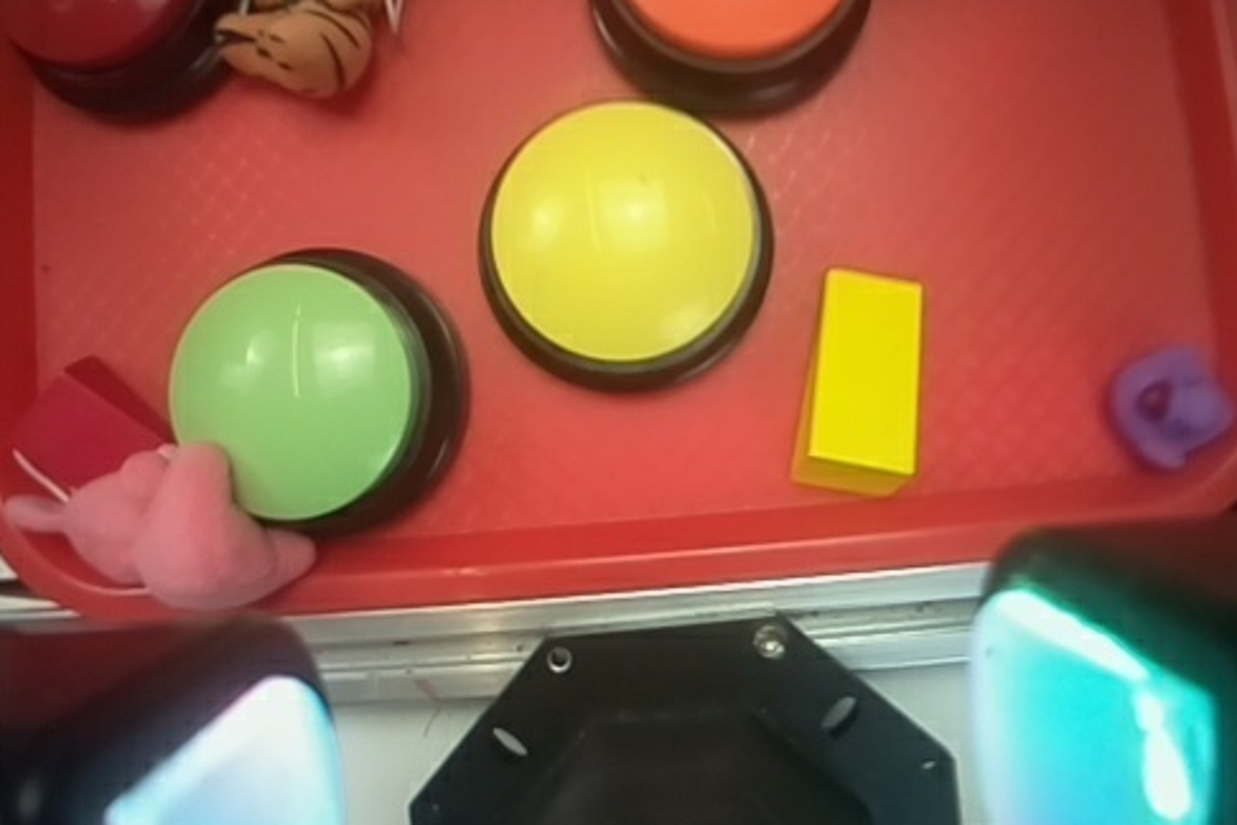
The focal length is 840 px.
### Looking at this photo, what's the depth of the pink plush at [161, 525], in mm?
215 millimeters.

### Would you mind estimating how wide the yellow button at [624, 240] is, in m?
0.079 meters.

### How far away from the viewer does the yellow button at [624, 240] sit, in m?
0.226 meters.

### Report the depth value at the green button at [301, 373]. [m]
0.225 meters.

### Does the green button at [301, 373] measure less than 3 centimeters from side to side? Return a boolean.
False

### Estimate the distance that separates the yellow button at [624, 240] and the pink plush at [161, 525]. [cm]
14.3 centimeters.

